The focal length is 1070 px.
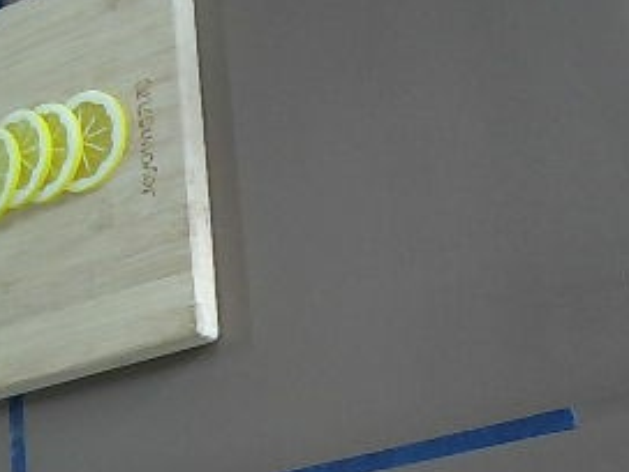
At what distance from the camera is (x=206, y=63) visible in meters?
0.64

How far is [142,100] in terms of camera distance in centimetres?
62.9

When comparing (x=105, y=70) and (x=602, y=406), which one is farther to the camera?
(x=105, y=70)

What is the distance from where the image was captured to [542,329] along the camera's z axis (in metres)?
0.48

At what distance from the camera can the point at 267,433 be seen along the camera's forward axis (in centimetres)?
54.5

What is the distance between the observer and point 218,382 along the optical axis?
1.868ft

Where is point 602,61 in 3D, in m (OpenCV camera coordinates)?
(0.137, -0.084, 0.509)

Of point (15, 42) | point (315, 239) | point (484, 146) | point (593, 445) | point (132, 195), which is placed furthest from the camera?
point (15, 42)

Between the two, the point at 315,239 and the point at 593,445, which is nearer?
the point at 593,445

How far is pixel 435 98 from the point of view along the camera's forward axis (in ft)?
1.81

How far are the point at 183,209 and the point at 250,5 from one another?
127mm

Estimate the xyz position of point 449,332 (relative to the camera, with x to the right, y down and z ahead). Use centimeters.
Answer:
(6.5, 4.6, 50.9)

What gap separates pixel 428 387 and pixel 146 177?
0.678 ft

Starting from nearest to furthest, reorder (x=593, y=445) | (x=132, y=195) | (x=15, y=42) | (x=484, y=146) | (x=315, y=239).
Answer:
(x=593, y=445) < (x=484, y=146) < (x=315, y=239) < (x=132, y=195) < (x=15, y=42)

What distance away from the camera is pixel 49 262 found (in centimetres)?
63.0

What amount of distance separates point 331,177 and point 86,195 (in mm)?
149

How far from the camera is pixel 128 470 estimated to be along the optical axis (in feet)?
1.91

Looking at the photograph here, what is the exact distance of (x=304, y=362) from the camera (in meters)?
0.55

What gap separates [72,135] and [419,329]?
0.790 ft

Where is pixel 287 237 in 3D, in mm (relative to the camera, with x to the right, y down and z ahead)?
(-14, 1, 574)

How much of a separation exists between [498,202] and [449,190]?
2.7 centimetres

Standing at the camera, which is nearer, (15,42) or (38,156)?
(38,156)

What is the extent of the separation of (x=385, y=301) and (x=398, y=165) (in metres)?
0.07
